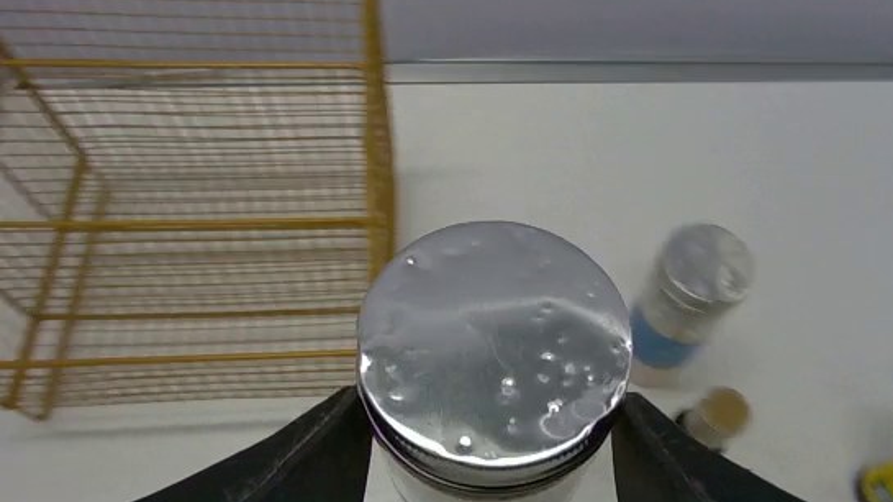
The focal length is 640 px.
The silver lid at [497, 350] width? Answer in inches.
~2.1 in.
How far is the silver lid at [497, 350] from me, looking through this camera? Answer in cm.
~12.7 cm.
